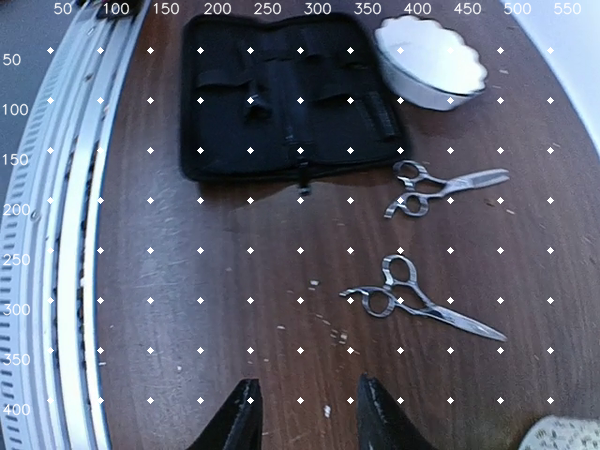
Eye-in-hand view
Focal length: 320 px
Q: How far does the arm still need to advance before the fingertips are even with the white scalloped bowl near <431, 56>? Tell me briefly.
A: About 13.5 in.
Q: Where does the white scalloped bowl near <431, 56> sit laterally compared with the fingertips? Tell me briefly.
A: Around 6.3 in right.
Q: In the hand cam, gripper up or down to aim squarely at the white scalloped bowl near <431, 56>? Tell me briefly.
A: Up, toward the white scalloped bowl near <431, 56>.
